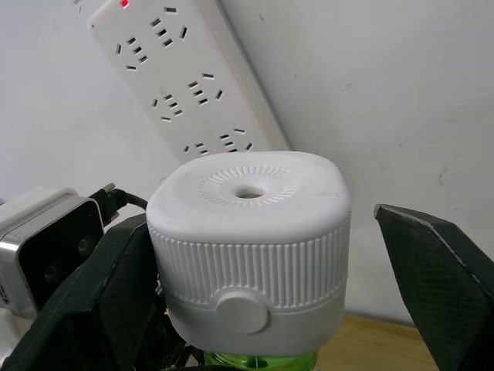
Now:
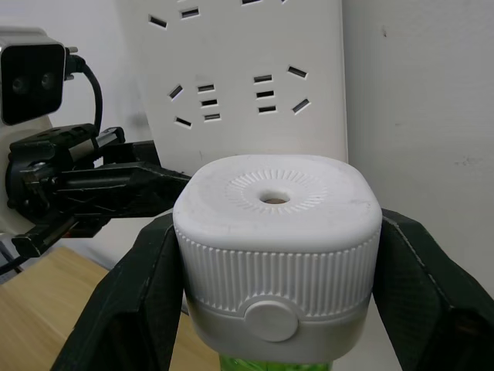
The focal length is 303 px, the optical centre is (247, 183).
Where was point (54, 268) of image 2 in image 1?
hidden
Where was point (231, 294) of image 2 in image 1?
moved
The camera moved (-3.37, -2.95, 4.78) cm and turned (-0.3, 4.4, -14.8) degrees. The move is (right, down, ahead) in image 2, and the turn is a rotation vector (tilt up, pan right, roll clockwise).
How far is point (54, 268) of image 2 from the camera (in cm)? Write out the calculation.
Match in image 1: hidden, so can't triangulate
Depth ≈ 53.7 cm
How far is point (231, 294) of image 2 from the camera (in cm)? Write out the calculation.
Match in image 1: it moved, so can't triangulate
Depth ≈ 7.3 cm
